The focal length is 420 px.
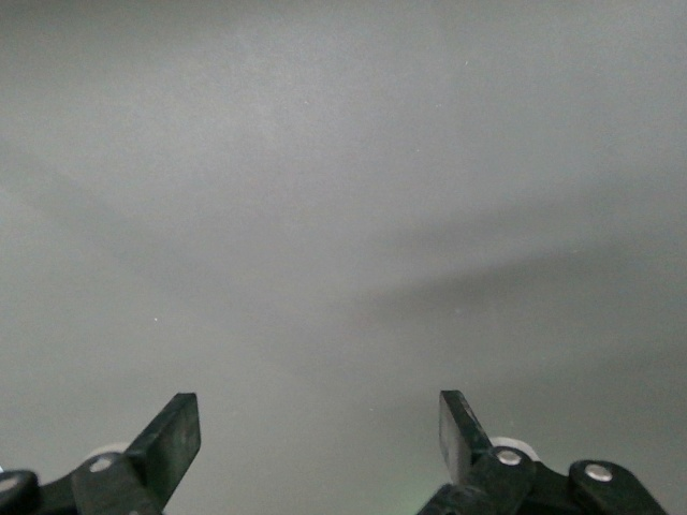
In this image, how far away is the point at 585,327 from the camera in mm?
523

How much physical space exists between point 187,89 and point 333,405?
436 mm

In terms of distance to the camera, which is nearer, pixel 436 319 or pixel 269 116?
pixel 269 116

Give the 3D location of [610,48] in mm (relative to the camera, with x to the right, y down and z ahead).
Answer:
(281, -228, 440)

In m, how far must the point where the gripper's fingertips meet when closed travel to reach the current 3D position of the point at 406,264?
0.363

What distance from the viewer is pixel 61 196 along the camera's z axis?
1.673 feet

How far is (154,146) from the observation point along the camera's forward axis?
0.489m

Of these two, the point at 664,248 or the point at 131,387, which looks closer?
the point at 664,248

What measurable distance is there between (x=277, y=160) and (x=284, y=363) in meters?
0.263

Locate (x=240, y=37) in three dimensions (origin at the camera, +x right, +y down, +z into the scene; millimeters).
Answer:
(-116, -248, 454)

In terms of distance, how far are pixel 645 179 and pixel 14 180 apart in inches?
29.63

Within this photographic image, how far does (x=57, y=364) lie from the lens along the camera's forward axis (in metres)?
0.571

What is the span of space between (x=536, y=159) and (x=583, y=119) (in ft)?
0.210

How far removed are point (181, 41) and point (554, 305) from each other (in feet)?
1.762

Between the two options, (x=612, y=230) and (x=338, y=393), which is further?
(x=338, y=393)

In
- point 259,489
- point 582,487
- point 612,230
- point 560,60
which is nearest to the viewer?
point 582,487

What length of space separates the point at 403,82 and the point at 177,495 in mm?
656

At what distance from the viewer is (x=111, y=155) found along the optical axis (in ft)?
1.621

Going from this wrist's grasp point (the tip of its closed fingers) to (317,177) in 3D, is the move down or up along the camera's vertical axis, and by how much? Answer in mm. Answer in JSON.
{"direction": "up", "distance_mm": 162}

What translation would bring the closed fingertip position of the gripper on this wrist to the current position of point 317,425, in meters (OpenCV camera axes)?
(-0.031, 0.166, 0.414)

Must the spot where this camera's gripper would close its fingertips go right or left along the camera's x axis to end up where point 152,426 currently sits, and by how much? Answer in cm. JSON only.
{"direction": "left", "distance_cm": 4.9}

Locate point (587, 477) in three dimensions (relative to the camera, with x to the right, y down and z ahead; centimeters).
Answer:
(5.6, 5.0, 9.6)

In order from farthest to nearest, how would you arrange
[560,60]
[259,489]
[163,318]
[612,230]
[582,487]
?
[259,489] > [163,318] > [612,230] > [560,60] > [582,487]

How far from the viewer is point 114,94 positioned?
47.6 cm

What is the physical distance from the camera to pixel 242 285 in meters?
0.529

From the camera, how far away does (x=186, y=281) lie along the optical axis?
0.531 meters

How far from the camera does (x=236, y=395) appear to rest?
1.874 feet
